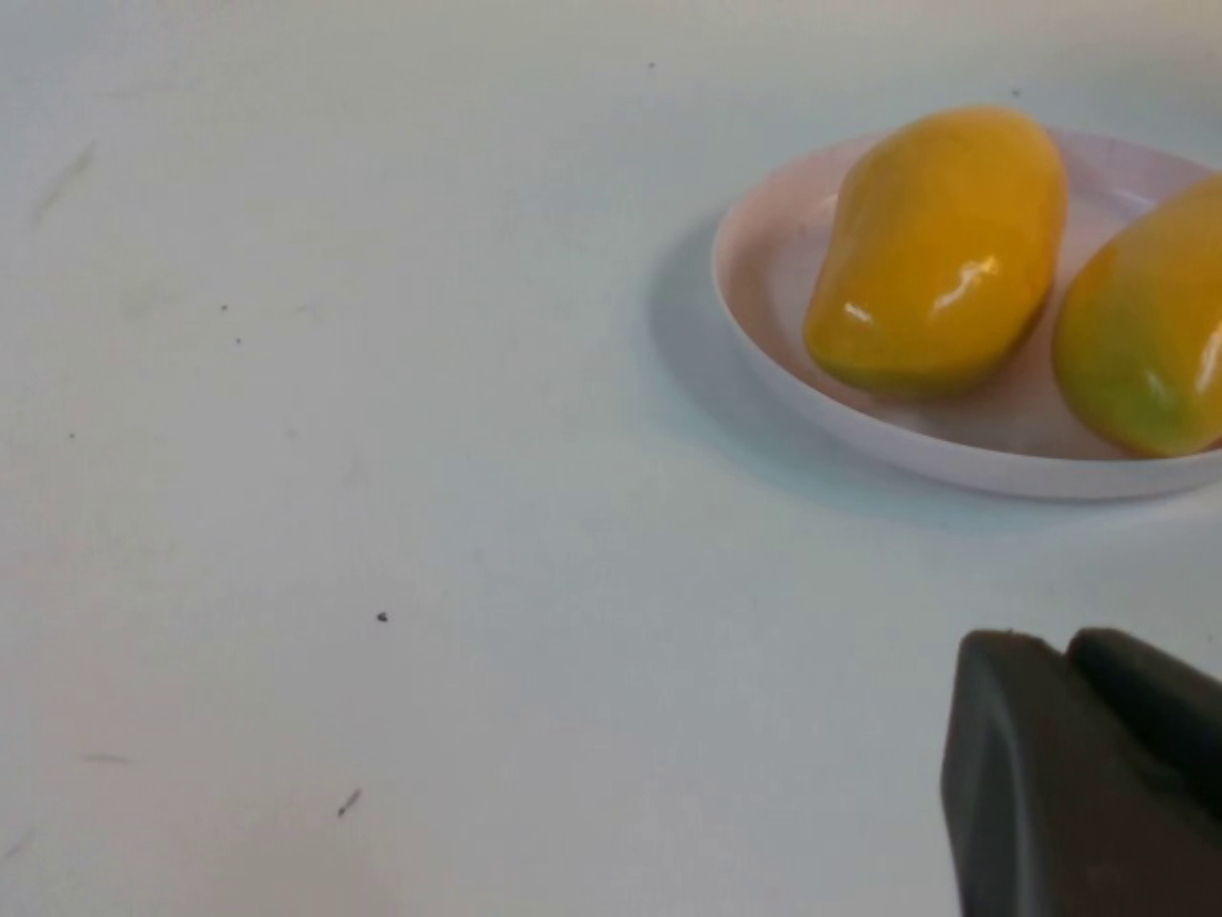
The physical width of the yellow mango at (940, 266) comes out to 6.1 cm.
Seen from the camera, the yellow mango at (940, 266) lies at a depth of 29.9 cm.
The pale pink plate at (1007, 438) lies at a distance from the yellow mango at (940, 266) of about 5.5 cm.
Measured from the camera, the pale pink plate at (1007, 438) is 32.3 cm away.
